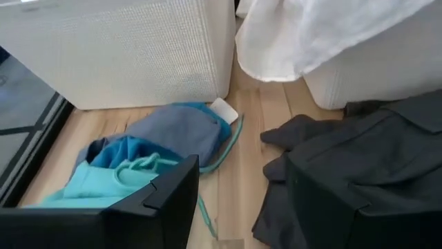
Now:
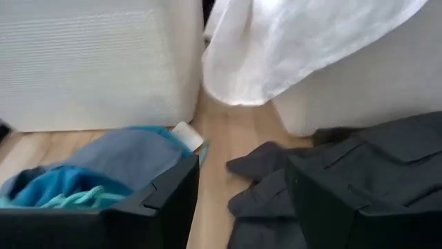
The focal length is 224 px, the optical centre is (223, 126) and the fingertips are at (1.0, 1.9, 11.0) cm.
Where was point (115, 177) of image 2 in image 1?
[167, 146]
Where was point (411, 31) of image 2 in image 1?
out of view
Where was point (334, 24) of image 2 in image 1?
[367, 4]
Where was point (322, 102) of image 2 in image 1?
[352, 76]
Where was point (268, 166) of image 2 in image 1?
[299, 137]
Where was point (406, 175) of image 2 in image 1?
[434, 143]
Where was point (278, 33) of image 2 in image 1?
[311, 14]
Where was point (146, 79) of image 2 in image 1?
[186, 60]
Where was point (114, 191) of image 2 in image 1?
[167, 157]
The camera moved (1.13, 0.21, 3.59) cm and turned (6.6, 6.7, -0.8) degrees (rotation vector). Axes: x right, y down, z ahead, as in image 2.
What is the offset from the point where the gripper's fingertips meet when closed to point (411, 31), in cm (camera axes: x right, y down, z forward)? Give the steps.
Same point in image 1: out of view, so can't triangulate
Depth: about 21.1 cm
Right of the camera: about 18.0 cm
Down from the camera: about -9.1 cm
Offset = (right, down, depth) - fingertips = (18.0, -9.1, 21.1) - (1.0, 1.9, 11.0) = (17.0, -11.0, 10.1) cm
Between the fingers? no
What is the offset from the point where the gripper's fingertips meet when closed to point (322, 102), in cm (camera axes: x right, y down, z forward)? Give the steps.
Same point in image 1: (352, 76)
Lens distortion: small
Without the rotation = (352, 76) rotated by (-6.6, -6.7, 0.8) degrees = (318, 106)
Parallax in x = 318 - 322 = -4 px, too small to triangulate
Depth: about 27.8 cm
Right of the camera: about 12.4 cm
Down from the camera: about -3.1 cm
Offset = (right, down, depth) - fingertips = (12.4, -3.1, 27.8) - (1.0, 1.9, 11.0) = (11.4, -5.0, 16.8) cm
Between the fingers? no
